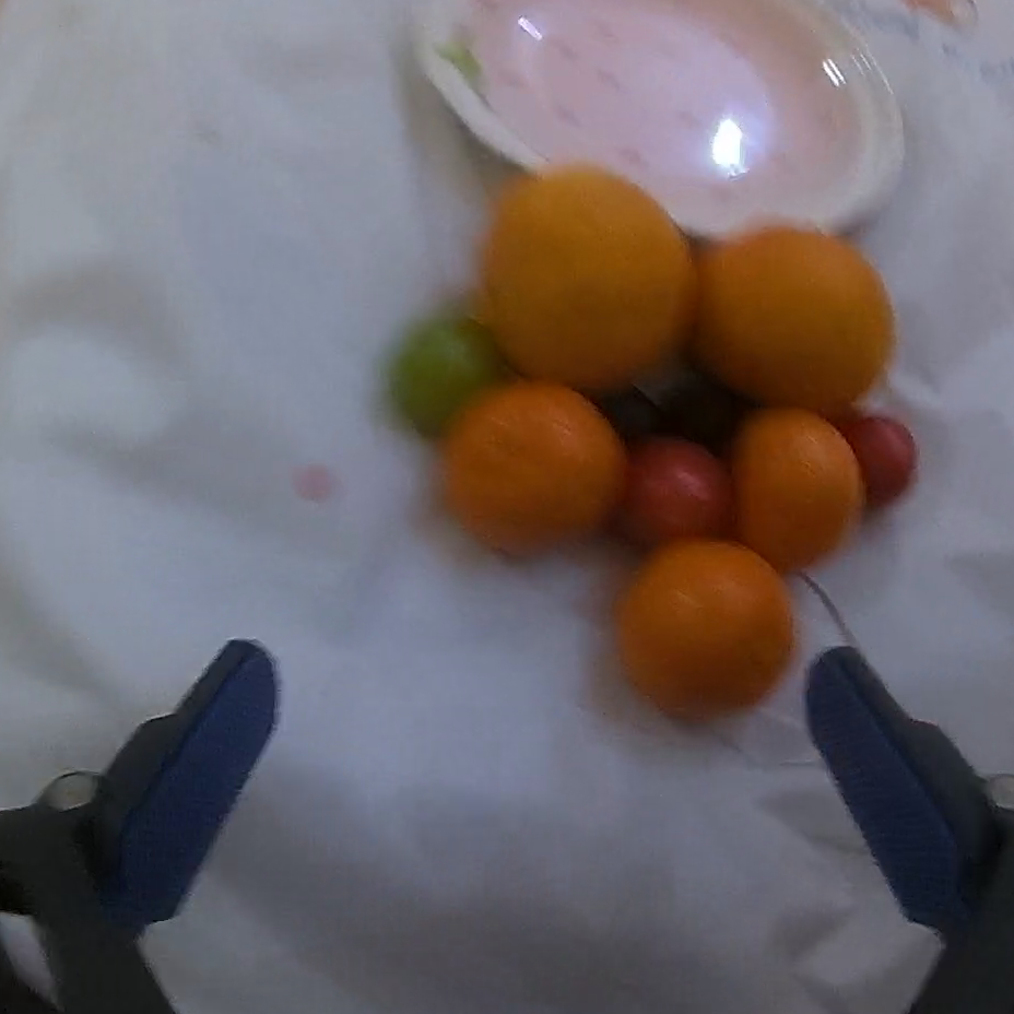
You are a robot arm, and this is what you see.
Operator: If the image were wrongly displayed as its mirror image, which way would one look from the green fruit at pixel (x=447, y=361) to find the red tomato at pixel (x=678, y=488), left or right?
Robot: left
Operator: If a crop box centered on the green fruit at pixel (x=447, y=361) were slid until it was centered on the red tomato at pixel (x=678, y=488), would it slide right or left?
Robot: right
